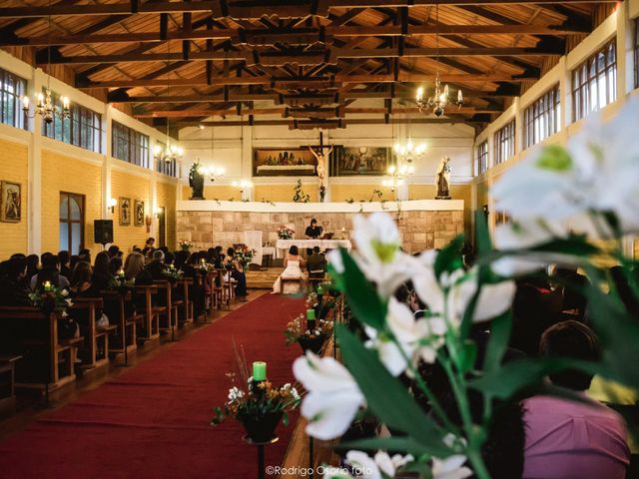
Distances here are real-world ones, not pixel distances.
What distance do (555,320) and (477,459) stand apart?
4.56 m

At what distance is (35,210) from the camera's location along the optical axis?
1164 centimetres

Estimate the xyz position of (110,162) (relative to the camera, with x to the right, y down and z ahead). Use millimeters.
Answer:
(-5631, -2083, 15367)

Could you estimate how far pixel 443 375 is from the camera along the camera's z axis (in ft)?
5.63

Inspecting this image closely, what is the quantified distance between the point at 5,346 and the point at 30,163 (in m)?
7.02

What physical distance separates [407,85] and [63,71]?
1084cm

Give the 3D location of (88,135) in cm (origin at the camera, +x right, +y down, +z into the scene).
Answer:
(-590, -266, 1458)

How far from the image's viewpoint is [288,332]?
17.1ft

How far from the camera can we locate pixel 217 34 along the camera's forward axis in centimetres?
1102

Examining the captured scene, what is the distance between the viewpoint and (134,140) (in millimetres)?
17438

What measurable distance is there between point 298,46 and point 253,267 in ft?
25.2

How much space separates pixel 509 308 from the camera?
0.54 metres

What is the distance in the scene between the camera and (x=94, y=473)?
3.71 meters

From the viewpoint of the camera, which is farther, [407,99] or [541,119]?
[407,99]

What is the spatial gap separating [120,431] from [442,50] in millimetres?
9552

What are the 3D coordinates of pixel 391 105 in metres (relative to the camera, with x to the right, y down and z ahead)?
(2.38, -4.41, 18.73)

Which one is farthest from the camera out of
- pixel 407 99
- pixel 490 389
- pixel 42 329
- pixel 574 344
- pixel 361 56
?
pixel 407 99

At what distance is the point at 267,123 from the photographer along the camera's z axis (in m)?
19.2

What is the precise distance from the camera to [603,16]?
9781 millimetres

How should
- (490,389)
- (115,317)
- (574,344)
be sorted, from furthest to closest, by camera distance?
(115,317) → (574,344) → (490,389)

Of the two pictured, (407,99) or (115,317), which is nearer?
(115,317)

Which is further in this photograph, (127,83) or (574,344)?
(127,83)

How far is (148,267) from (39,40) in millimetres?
4770
